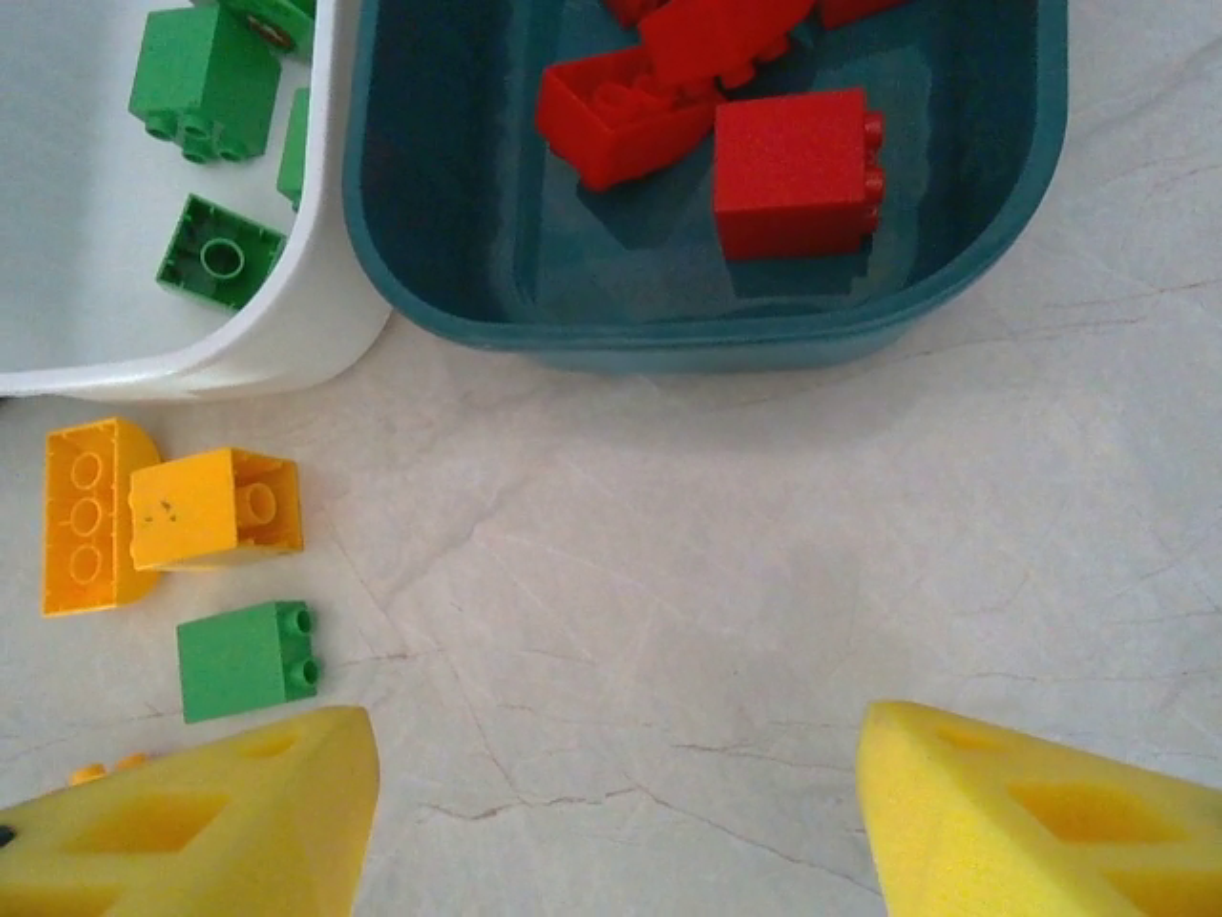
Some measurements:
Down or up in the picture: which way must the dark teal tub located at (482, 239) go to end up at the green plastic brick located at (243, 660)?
down

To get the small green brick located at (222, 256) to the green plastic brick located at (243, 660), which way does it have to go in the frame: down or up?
down

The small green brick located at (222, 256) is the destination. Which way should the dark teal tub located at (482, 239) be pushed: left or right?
left

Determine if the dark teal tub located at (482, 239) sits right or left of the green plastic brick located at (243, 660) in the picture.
right

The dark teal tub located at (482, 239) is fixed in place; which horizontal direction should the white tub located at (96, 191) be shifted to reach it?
right

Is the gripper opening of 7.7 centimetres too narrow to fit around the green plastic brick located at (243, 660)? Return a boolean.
False

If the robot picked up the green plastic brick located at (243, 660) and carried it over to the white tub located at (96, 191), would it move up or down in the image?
up

